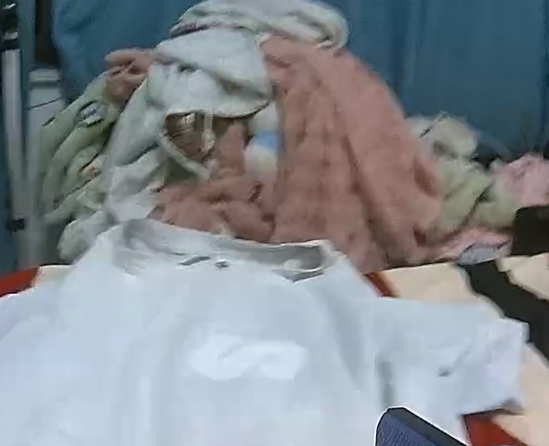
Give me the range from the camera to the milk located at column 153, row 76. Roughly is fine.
I can't find the milk in this picture.

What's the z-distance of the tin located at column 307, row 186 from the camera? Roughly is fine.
This image doesn't seem to have a tin in it.

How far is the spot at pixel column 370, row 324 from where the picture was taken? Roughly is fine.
0.6m

